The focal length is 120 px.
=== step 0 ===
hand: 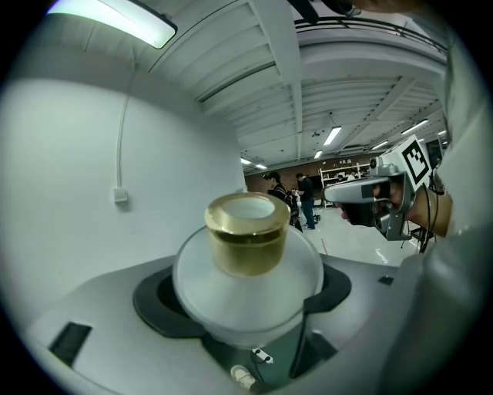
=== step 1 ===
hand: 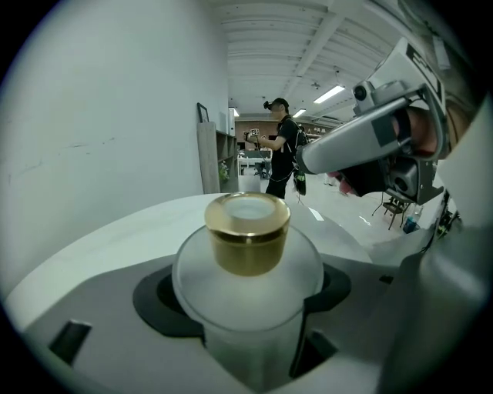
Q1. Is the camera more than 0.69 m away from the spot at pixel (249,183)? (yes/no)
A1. yes

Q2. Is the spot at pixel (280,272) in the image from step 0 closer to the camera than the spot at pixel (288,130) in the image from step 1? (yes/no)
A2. yes

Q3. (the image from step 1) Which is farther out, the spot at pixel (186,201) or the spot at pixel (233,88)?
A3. the spot at pixel (233,88)

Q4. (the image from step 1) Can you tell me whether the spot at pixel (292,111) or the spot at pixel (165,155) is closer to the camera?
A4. the spot at pixel (165,155)

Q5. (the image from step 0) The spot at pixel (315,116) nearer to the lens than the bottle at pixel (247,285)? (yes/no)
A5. no

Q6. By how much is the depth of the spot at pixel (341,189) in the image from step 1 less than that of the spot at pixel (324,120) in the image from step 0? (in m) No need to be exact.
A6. 2.2 m

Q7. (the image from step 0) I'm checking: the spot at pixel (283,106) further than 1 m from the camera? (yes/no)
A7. yes

